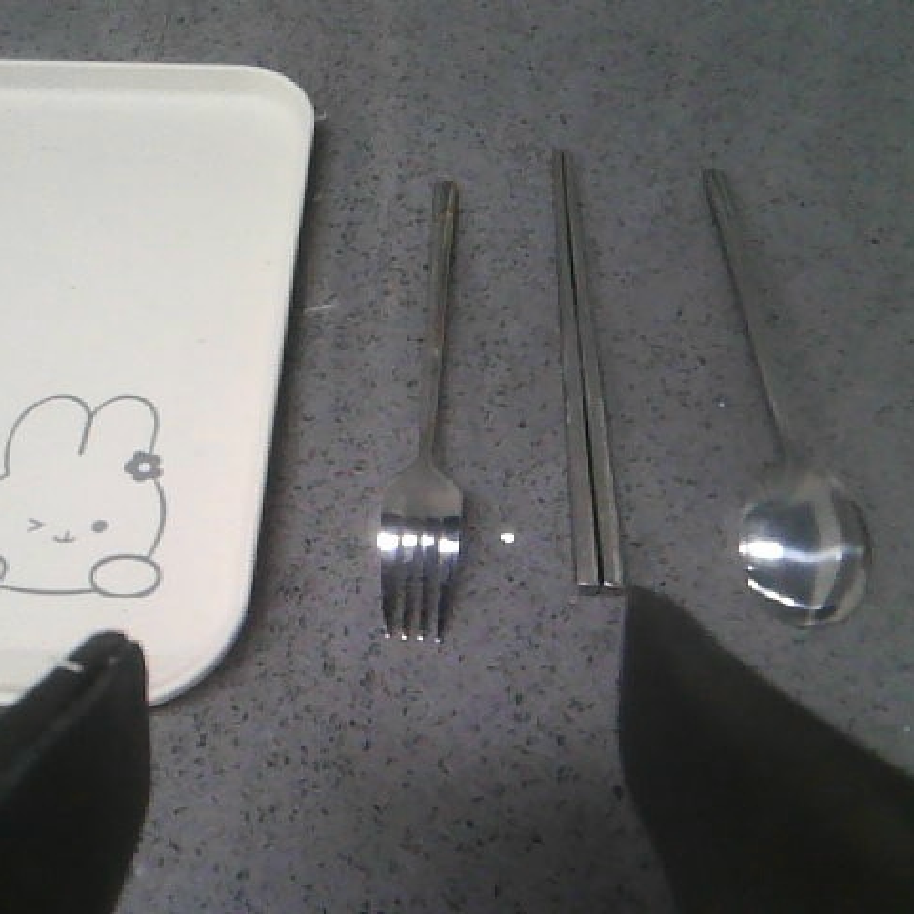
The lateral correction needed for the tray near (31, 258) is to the left.
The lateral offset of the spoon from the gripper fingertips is twelve centimetres to the right.
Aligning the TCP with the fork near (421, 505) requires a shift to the right.
